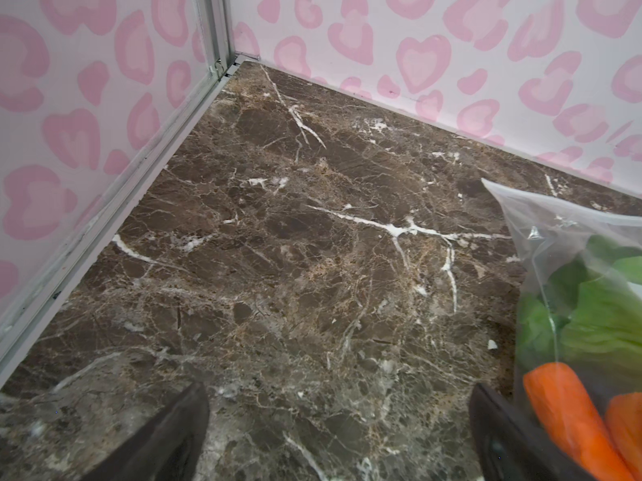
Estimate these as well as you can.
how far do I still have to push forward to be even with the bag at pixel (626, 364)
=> roughly 73 millimetres
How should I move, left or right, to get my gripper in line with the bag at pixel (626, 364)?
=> right
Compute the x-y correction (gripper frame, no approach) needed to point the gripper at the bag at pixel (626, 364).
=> 209 millimetres right, 73 millimetres down
